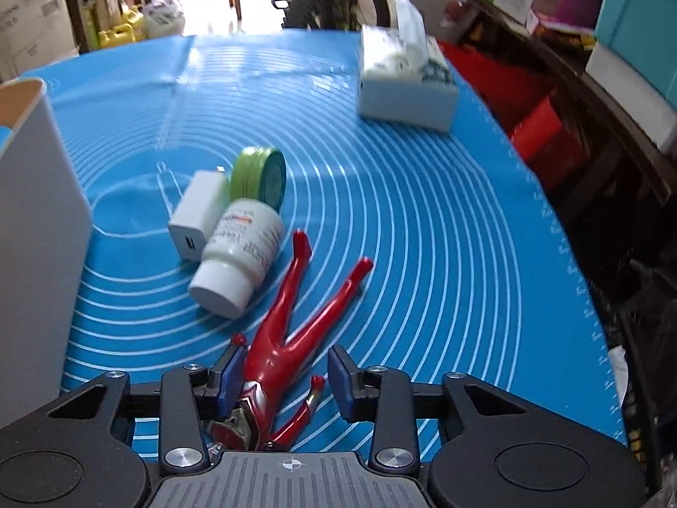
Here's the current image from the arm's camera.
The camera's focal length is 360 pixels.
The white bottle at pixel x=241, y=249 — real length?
Maybe 6.7 cm.
